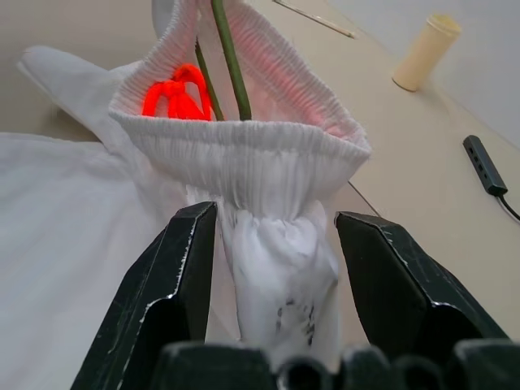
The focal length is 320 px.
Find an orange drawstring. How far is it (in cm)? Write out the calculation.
Location: (183, 107)
Endpoints: (148, 89), (207, 93)
Size in pixels = √((207 − 148)² + (93 − 89)²) = 59 px
Actual size ≈ 2.5 cm
Distance = focal length × actual size ÷ size in pixels = 320 × 2.5 ÷ 59 = 13.6 cm
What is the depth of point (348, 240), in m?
0.09
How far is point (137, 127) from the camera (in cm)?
11.5
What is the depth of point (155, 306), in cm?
5.8
